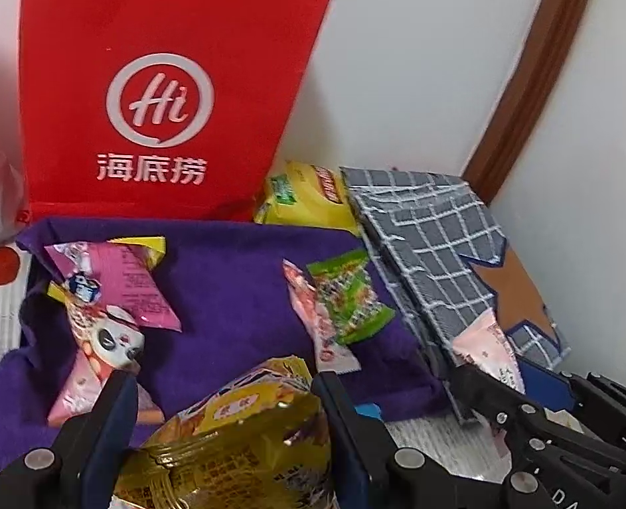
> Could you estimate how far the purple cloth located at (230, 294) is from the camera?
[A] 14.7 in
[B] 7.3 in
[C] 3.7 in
[A] 14.7 in
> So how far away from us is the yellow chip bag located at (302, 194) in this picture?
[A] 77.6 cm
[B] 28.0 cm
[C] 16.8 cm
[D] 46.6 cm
[D] 46.6 cm
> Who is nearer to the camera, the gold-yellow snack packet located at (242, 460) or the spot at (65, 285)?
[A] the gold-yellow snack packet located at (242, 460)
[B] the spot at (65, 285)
[A] the gold-yellow snack packet located at (242, 460)
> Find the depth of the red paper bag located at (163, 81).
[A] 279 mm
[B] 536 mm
[A] 279 mm
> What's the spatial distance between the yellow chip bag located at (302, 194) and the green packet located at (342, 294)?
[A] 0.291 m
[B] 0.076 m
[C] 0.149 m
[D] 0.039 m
[C] 0.149 m
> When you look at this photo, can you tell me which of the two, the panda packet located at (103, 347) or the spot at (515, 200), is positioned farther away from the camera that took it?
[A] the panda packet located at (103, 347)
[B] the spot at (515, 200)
[B] the spot at (515, 200)
